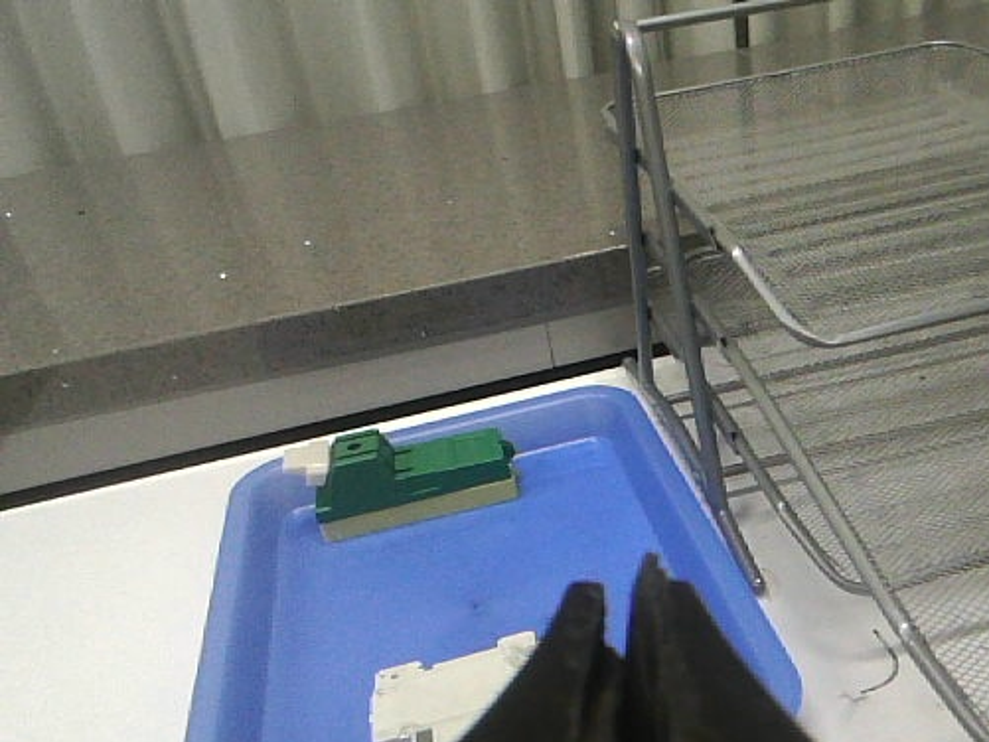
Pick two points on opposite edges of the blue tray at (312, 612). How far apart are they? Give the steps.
Actual size ≈ 25.8 cm
Opposite edges: (193, 703), (712, 525)
Size in pixels = √((712 − 193)² + (703 − 525)²) = 549 px
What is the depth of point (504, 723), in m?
0.085
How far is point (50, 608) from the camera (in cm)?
56.3
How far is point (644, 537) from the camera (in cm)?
54.4
